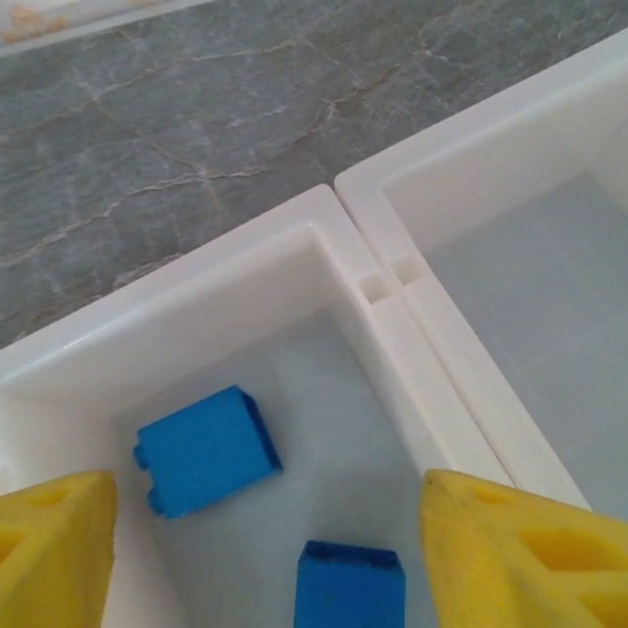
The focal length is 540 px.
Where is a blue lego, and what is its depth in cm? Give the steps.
Position in the image: (209, 450)
Edges: (182, 410), (223, 498)
Size in the image = √((223 − 182)² + (498 − 410)²) = 97 px
Real size ≈ 3.2 cm
Depth = focal length × real size / size in the image = 540 × 3.2 / 97 = 17.8 cm
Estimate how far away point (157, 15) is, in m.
0.293
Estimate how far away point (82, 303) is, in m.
0.243
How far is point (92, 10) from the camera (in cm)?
31.1
